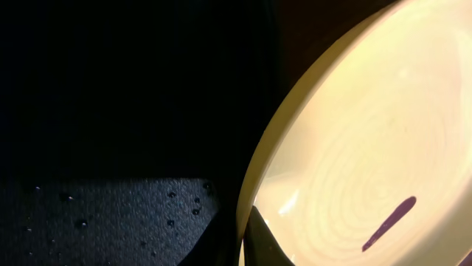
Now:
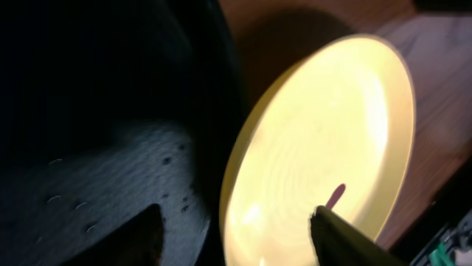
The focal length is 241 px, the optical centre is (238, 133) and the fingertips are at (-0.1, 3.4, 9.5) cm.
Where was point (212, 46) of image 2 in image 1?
out of view
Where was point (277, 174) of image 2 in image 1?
[321, 178]
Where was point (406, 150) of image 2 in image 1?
out of view
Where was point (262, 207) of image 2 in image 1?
[298, 217]
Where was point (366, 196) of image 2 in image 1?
[441, 216]
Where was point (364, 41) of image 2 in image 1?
out of view
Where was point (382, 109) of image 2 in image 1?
out of view
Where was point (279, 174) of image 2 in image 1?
[324, 179]
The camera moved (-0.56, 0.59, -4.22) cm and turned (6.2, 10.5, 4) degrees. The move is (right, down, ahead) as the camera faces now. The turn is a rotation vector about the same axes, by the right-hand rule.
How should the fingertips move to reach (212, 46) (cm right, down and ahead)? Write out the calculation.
Match in image 1: out of view, so can't triangulate
Estimated depth: about 12.5 cm
Right of the camera = (x - centre x) * depth / focal length = (212 - 238) * 12.5 / 241 = -1.3 cm
Down from the camera = (y - centre y) * depth / focal length = (46 - 133) * 12.5 / 241 = -4.5 cm
From the fingertips = (right, down, depth) - fingertips = (-1.3, -4.5, 12.5) - (-0.1, 3.4, 9.5) = (-1.2, -7.9, 3.0) cm
Between the fingers? no
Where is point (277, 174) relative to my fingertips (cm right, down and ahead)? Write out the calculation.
Match in image 1: (321, 178)
Lens distortion: small
With the camera's turn undone = (321, 178) rotated by (-6.2, -10.5, -4) degrees = (279, 199)
Parallax in y = 199 - 174 = 25 px
Pixels from centre = 199 - 133 = 66 px
Depth = (focal length * move down - pixels from centre * move ahead) / parallax = (241 * 0.59 - 66 * (-4.22)) / 25 = (142.19 - (-278.52)) / 25 = 420.71 / 25 = 16.8 cm
Right of the camera = (x - centre x) * depth / focal length = (277 - 238) * 16.8 / 241 = 2.7 cm
Down from the camera = (y - centre y) * depth / focal length = (174 - 133) * 16.8 / 241 = 2.9 cm
From the fingertips = (right, down, depth) - fingertips = (2.7, 2.9, 16.8) - (-0.1, 3.4, 9.5) = (2.8, -0.5, 7.3) cm
Between the fingers? no
